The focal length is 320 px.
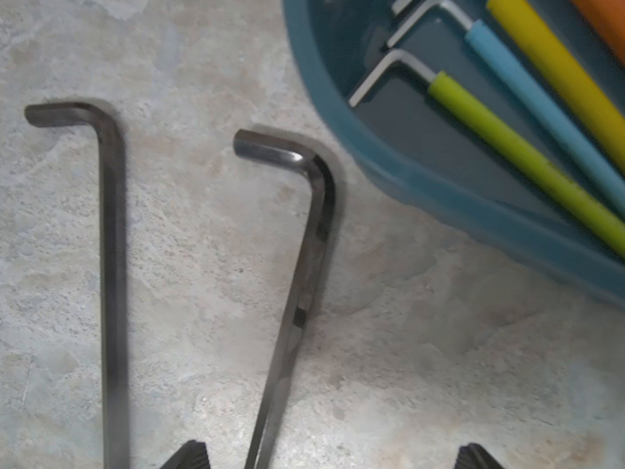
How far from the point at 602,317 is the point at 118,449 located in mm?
217

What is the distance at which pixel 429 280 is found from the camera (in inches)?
5.28

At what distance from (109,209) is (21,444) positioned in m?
0.118

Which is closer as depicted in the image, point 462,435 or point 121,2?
point 462,435

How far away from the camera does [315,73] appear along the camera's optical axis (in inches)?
2.88

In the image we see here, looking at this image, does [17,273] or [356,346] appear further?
[17,273]

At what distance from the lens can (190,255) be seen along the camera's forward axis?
154 mm

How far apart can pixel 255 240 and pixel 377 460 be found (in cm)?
10.5

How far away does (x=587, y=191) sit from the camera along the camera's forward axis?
121mm

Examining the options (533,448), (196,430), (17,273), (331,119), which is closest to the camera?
(331,119)

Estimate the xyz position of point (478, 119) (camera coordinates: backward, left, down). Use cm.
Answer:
(-12.2, -6.3, -4.0)

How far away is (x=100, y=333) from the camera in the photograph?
15.9 centimetres

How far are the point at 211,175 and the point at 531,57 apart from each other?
0.451ft

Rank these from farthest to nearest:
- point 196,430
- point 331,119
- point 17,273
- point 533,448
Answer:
point 17,273 > point 196,430 > point 533,448 > point 331,119

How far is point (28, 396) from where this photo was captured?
16.2cm

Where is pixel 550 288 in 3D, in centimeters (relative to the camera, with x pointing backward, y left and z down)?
(-12.4, -9.7, 2.1)

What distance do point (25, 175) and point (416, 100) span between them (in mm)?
188

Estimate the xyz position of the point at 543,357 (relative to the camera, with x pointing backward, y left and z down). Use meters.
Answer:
(-0.123, -0.095, 0.047)

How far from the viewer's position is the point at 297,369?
0.463 feet

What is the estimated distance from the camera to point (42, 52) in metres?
0.175

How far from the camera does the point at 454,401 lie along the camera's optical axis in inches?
5.06

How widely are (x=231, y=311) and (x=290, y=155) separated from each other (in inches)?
2.75

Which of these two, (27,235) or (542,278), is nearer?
(542,278)
